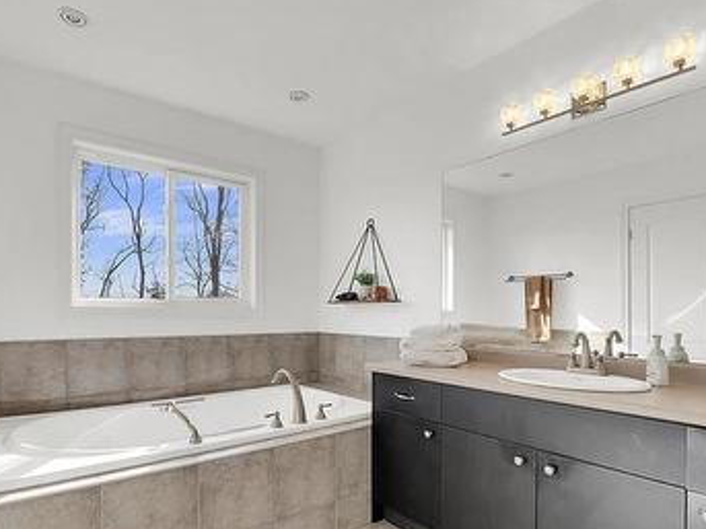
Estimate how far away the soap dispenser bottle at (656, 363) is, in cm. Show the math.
Edges: (657, 335), (657, 387)
True size ≈ 19.1 cm
Size in pixels = 387 − 335 = 52 px
Focal length ≈ 430 px
Depth = focal length × true size ÷ size in pixels = 430 × 19.1 ÷ 52 = 157.9 cm
